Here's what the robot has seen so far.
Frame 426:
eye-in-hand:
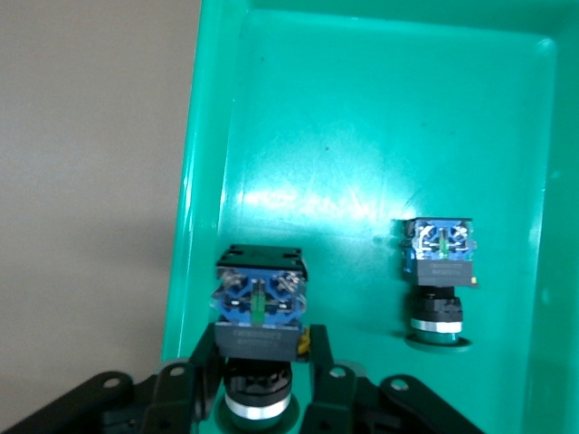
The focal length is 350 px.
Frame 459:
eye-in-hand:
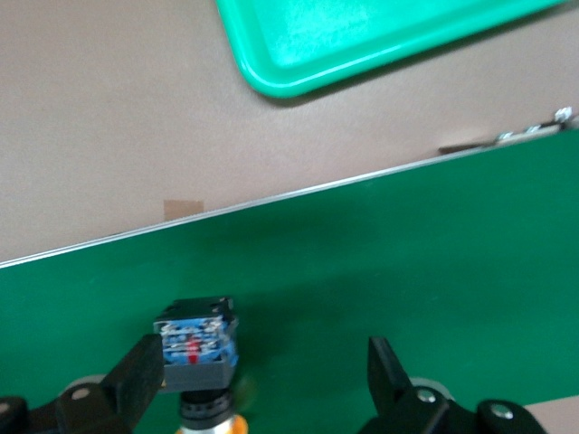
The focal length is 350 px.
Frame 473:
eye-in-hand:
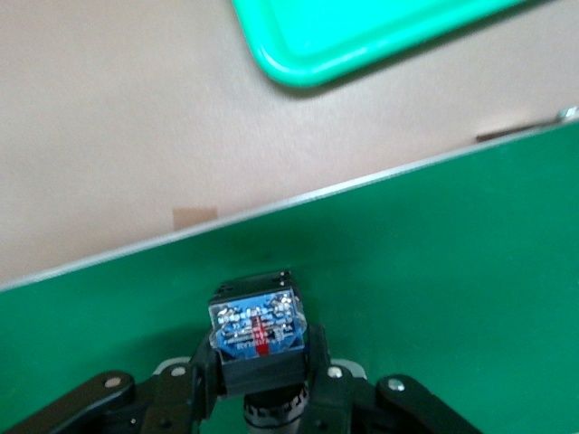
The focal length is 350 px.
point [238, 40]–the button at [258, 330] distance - 17.1 centimeters
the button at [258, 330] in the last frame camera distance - 13.8 centimeters
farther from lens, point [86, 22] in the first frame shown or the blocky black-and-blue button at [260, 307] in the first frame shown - Point [86, 22] in the first frame shown
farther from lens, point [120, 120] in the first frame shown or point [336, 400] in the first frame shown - Point [120, 120] in the first frame shown
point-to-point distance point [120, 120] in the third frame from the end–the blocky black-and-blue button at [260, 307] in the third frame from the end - 17.6 centimeters
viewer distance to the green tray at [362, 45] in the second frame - 22.6 centimeters
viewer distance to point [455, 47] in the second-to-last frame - 23.2 centimeters
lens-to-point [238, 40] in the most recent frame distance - 21.2 centimeters
